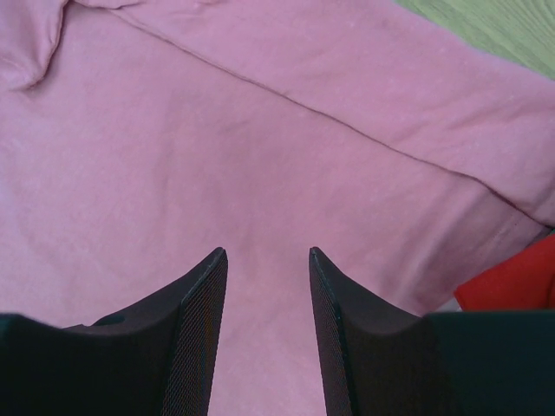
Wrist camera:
Guess how far the point at (460,181) is from the lens. ~241 millimetres
I wonder if the point at (520,290) is further away from the camera than the point at (231,77). Reply YES or NO. NO
Compute the norm of the vector from the point at (520,290) to the point at (179,282). ~185 millimetres
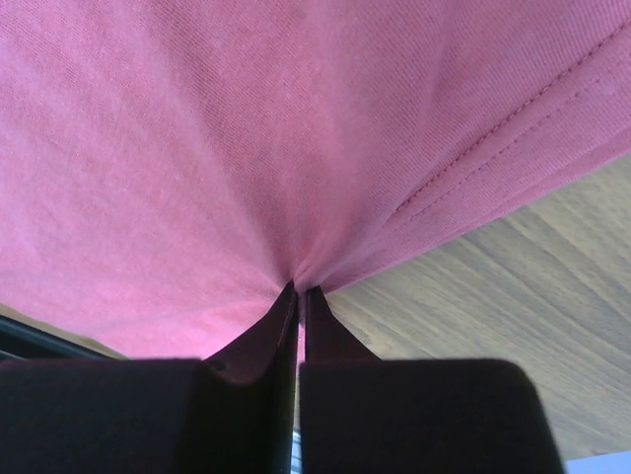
Guess how far the point at (360,298) is from the lens. ~152 millimetres
I wonder if the point at (483,34) is further away from the camera than the point at (515,245). Reply YES or NO. NO
Compute the norm of the vector from the point at (483,34) to the point at (368,222). ~57 millimetres
